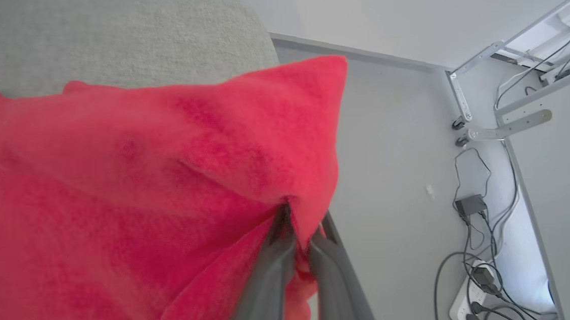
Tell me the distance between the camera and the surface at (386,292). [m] 0.458 m
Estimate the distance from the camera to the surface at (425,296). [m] 0.466 m
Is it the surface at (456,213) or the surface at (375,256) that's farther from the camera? The surface at (456,213)
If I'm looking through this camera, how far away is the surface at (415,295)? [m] 0.464 m
